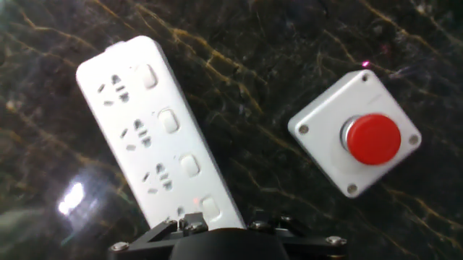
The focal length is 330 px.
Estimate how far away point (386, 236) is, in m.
0.319
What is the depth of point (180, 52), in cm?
30.3
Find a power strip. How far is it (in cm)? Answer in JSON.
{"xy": [129, 86], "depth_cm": 27.7}
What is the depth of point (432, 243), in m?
0.320
